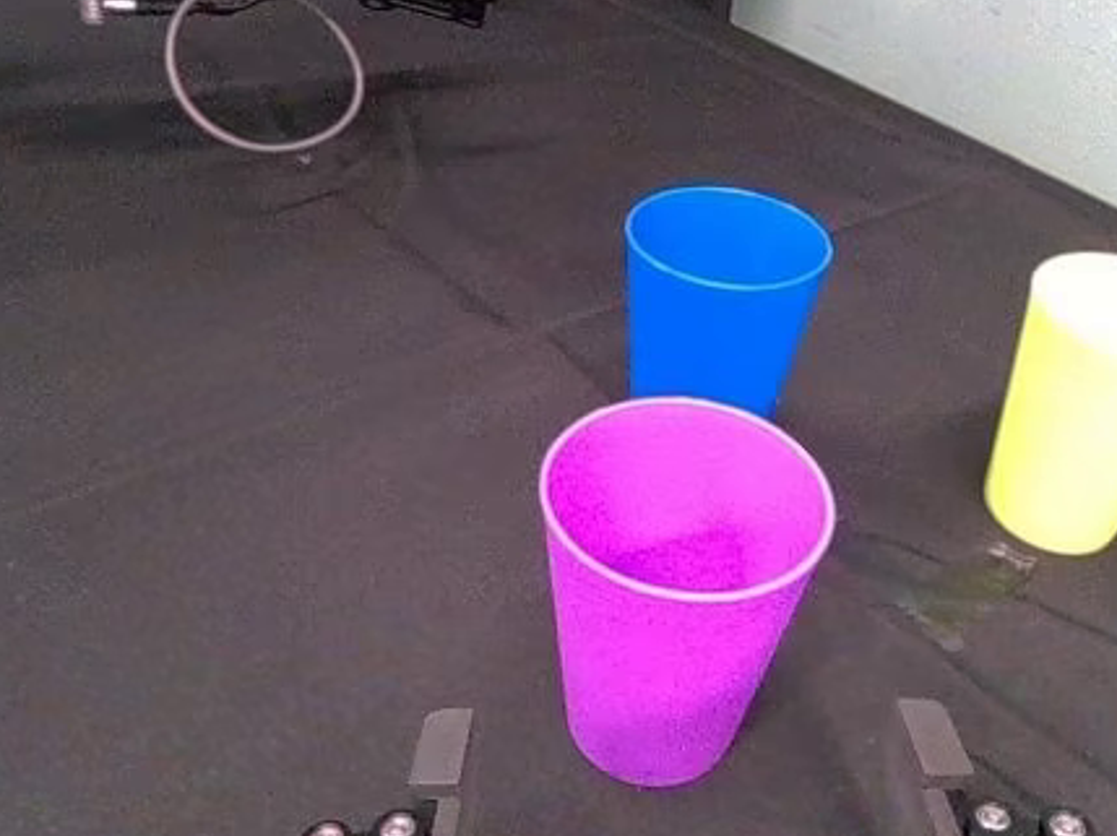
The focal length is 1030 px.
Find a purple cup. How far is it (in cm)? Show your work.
Location: (688, 511)
Opposite edges: (674, 400), (719, 760)
Apparent span = sqrt((719 - 674)^2 + (760 - 400)^2) = 363 px
Real span ≈ 9.0 cm
Depth = focal length * real span / apparent span = 1030 * 9.0 / 363 = 25.5 cm
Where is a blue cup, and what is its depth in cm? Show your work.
Location: (740, 332)
Opposite edges: (632, 284), (807, 310)
Apparent span = sqrt((807 - 632)^2 + (310 - 284)^2) = 177 px
Real span ≈ 5.3 cm
Depth = focal length * real span / apparent span = 1030 * 5.3 / 177 = 30.8 cm
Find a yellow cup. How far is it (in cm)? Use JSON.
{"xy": [1087, 472], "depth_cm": 31.0}
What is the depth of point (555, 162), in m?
0.533
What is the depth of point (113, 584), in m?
0.292
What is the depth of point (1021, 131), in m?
0.868
